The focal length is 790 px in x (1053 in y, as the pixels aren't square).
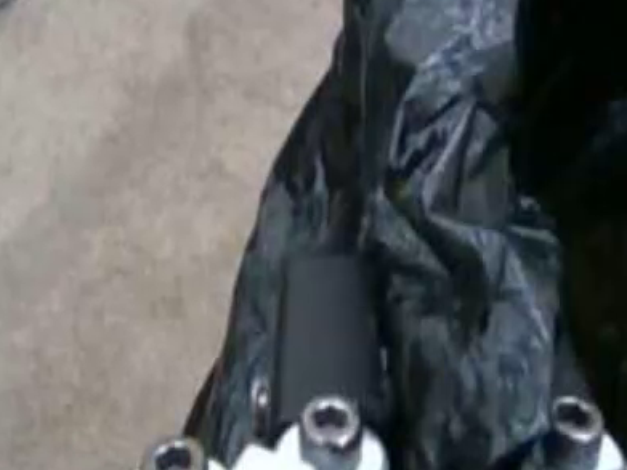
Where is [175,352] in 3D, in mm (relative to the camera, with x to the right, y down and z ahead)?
(-89, 57, 515)

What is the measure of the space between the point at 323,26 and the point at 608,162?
1.916 feet

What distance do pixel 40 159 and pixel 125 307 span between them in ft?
0.405

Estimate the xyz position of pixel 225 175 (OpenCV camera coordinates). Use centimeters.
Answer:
(-6.8, -3.5, 61.8)

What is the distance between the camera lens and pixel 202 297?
1.786ft

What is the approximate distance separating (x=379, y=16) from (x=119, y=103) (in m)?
0.535

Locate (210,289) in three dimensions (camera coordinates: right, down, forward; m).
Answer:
(-0.071, 0.028, 0.551)

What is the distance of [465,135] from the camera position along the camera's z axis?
117 mm

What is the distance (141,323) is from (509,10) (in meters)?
0.422

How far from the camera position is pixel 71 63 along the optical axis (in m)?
0.651

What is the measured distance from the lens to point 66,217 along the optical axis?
55.7cm

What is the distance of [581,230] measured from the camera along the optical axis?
0.218 metres

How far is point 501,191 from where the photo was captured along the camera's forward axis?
114mm

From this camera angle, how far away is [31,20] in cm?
67.0

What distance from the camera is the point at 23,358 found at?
485 millimetres

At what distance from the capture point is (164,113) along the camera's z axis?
64.3 cm
